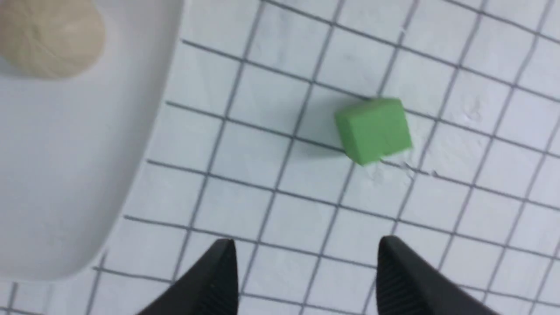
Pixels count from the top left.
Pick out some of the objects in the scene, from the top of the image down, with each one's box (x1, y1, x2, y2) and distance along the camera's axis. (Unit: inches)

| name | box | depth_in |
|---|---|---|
| beige round object | [0, 0, 105, 78] | 7.6 |
| white plate | [0, 0, 182, 281] | 9.6 |
| green cube | [335, 98, 412, 165] | 9.6 |

